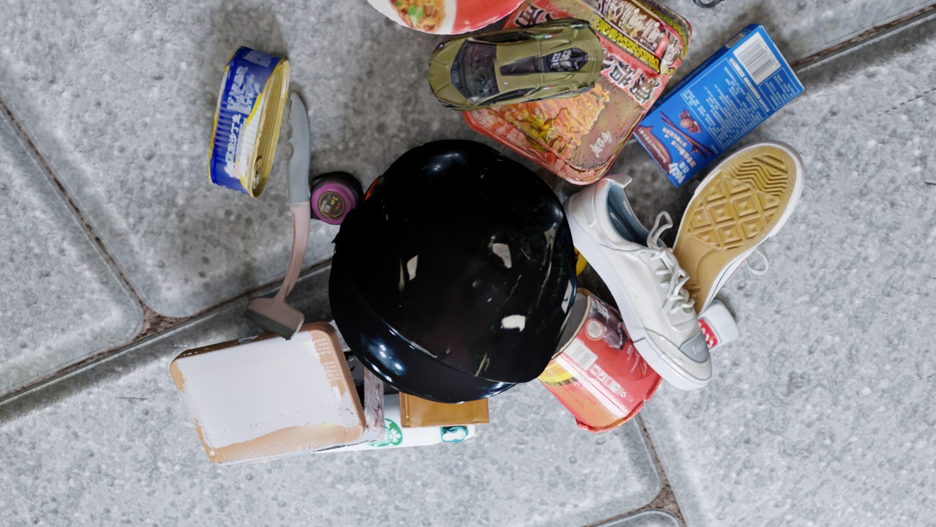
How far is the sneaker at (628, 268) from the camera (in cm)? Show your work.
Edges: (591, 184), (708, 381)
Actual size across the view ≈ 23.8 cm
Size in the image = √((708 − 591)² + (381 − 184)²) = 229 px
Focal length ≈ 670 px
Depth = focal length × actual size / size in the image = 670 × 23.8 / 229 = 69.6 cm
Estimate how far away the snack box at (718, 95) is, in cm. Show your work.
Edges: (649, 155), (780, 52)
Actual size across the view ≈ 17.3 cm
Size in the image = √((780 − 649)² + (155 − 52)²) = 167 px
Depth = focal length × actual size / size in the image = 670 × 17.3 / 167 = 69.4 cm
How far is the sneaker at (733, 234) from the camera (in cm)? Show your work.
Edges: (801, 160), (685, 286)
Actual size across the view ≈ 18.3 cm
Size in the image = √((801 − 685)² + (286 − 160)²) = 171 px
Depth = focal length × actual size / size in the image = 670 × 18.3 / 171 = 71.7 cm
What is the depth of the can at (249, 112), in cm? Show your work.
Edges: (264, 52), (231, 189)
Actual size across the view ≈ 14.4 cm
Size in the image = √((264 − 231)² + (189 − 52)²) = 141 px
Depth = focal length × actual size / size in the image = 670 × 14.4 / 141 = 68.4 cm
